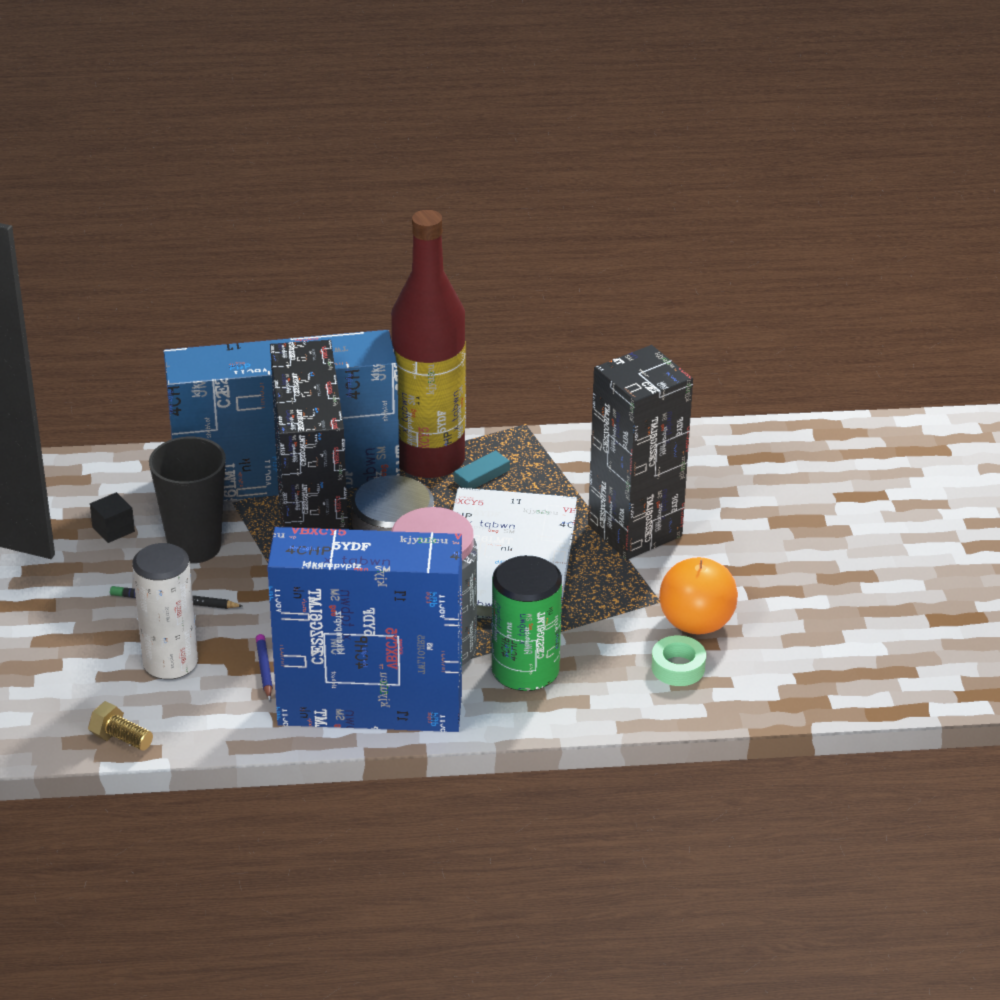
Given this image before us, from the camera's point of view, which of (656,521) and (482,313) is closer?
(656,521)

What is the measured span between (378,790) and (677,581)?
92.3 centimetres

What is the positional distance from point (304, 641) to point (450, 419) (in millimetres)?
411

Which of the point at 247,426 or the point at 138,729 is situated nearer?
the point at 138,729

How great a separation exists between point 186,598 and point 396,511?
0.29 m

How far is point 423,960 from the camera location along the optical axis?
3070mm

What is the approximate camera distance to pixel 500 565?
7.904 ft

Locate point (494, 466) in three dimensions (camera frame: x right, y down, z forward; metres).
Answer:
(-0.006, -0.035, 2.702)

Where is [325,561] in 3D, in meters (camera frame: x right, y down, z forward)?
(-0.157, 0.055, 2.295)

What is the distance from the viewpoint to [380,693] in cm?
238.0

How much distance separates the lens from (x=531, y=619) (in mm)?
2390

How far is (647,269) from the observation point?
4245 mm

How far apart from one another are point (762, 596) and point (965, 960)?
0.75 metres

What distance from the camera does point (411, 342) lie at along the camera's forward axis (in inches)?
102.50

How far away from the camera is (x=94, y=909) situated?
3129 mm

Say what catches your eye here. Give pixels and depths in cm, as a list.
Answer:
- bottle (429,359): 261.2 cm

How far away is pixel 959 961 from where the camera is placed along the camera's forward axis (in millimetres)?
3076

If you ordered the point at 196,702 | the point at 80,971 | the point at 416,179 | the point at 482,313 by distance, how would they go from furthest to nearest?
the point at 416,179 → the point at 482,313 → the point at 80,971 → the point at 196,702
